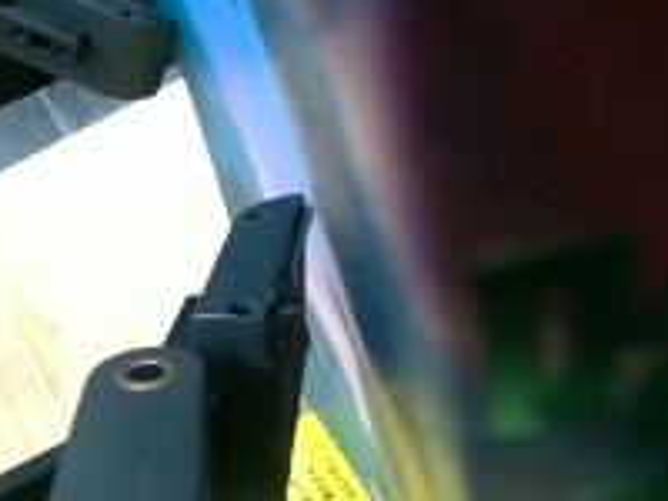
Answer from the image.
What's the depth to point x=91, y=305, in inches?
13in from the camera.

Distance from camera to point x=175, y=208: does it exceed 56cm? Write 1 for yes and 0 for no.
0

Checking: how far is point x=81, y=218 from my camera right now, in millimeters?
Approximately 379mm.

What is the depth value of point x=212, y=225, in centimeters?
Its depth is about 36cm.

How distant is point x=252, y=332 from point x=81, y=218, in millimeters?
Straight line: 326mm.

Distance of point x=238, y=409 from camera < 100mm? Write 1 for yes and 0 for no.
1

